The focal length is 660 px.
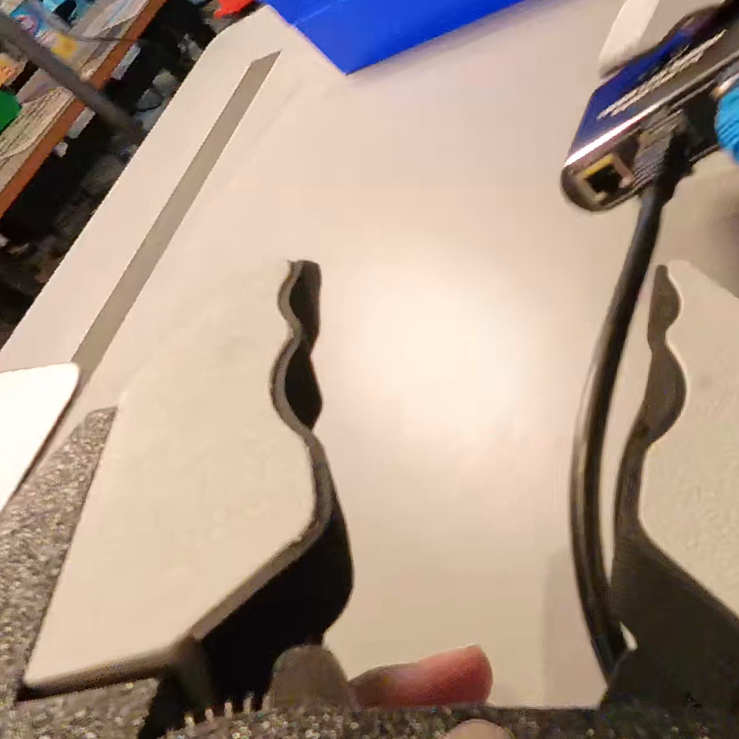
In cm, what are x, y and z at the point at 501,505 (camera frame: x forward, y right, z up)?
(22.1, 4.6, -4.5)

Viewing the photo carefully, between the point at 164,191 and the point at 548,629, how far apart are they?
0.521 meters

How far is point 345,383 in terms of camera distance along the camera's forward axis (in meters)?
0.307

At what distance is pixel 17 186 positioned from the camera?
1.703 metres

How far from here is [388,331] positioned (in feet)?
1.007

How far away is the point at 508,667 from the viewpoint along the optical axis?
19.4 centimetres

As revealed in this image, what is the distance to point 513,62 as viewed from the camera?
0.356m

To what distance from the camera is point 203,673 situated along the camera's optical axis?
0.068 m

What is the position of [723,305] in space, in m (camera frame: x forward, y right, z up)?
(0.100, 0.059, 0.011)

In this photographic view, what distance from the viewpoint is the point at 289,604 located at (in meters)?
0.074

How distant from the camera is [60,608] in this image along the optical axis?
0.073m

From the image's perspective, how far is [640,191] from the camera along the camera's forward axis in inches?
7.02

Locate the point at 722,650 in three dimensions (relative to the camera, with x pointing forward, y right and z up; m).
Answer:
(0.062, 0.035, -0.027)
